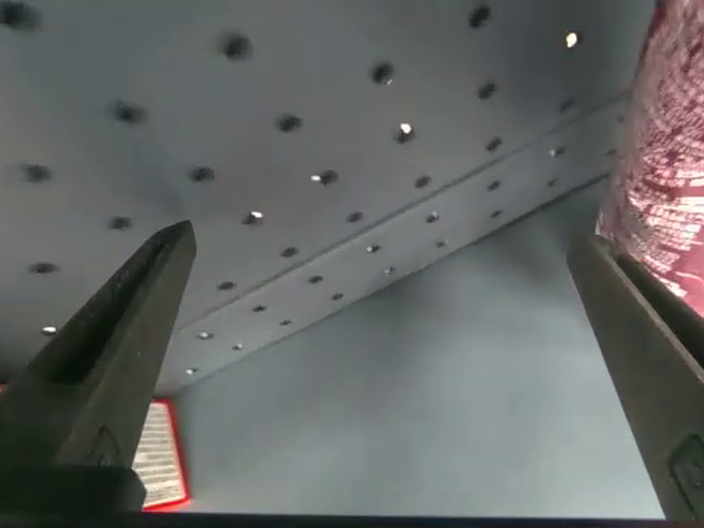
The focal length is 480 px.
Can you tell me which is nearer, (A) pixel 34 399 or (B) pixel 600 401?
(A) pixel 34 399

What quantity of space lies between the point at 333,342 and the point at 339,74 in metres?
0.131

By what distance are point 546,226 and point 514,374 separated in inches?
2.53

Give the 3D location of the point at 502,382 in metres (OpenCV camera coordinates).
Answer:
(0.058, 0.046, 0.187)

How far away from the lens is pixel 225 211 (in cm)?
13.0

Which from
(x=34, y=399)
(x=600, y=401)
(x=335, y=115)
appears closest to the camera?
(x=34, y=399)

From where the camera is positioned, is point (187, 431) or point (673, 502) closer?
point (673, 502)

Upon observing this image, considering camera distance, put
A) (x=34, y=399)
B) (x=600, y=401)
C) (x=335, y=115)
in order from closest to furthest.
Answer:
(x=34, y=399) < (x=335, y=115) < (x=600, y=401)

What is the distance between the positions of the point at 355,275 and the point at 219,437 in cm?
9.7

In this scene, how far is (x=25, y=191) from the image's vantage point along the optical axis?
0.099 metres

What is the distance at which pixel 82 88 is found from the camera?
8.6 cm

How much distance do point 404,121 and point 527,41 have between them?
0.035 m

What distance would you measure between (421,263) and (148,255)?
125mm

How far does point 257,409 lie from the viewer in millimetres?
211

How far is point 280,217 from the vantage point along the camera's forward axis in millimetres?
142

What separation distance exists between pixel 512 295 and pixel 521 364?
1.10 inches

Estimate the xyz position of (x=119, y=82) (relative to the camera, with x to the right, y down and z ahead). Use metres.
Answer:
(-0.043, -0.033, 0.088)

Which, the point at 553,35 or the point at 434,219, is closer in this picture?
the point at 553,35

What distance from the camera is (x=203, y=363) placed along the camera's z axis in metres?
0.210

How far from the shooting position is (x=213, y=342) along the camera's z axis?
197 mm

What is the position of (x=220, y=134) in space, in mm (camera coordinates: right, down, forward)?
(-29, -29, 107)

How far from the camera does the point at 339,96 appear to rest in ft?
0.365

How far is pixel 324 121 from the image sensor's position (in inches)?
4.58
